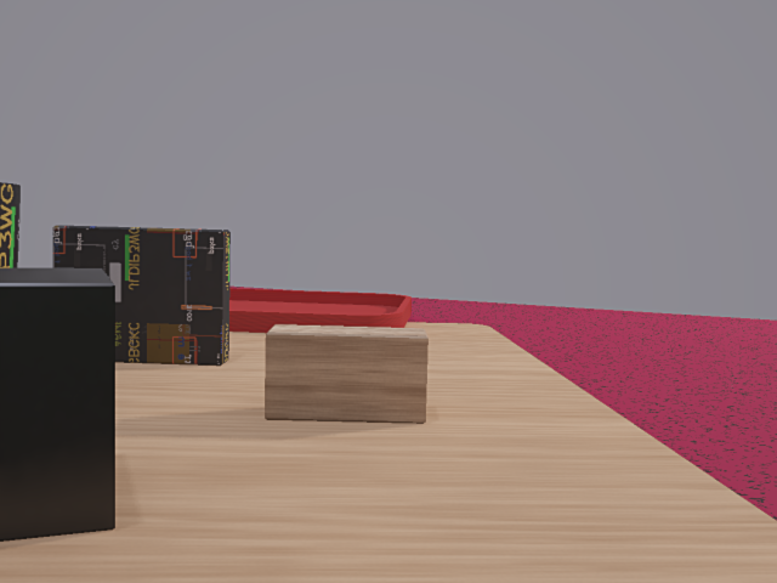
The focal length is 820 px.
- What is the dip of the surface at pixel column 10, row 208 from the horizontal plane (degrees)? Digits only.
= 88
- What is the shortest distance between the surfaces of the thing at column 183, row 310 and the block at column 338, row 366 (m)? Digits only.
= 0.076
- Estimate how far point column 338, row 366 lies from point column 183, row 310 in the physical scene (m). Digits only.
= 0.111
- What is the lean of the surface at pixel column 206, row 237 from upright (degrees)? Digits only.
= 3
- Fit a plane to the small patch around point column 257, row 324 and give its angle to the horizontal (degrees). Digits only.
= 90
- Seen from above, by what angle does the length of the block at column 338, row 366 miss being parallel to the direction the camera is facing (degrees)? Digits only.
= 89
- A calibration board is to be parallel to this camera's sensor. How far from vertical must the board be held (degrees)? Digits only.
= 5
